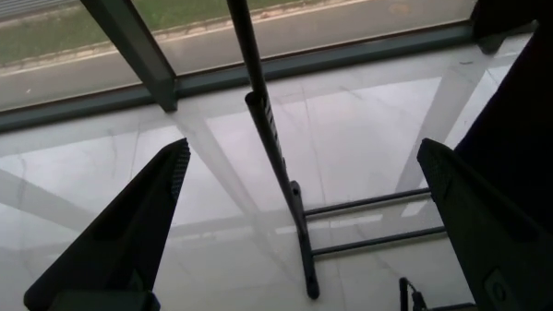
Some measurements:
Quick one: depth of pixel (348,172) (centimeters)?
113.1 cm.
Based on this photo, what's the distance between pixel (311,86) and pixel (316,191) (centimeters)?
49.3 cm.
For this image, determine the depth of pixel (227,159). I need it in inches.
47.7 in.
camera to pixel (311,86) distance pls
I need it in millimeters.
1336 mm.
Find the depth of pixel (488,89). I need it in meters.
1.227 m.
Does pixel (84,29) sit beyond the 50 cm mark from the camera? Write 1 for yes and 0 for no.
1
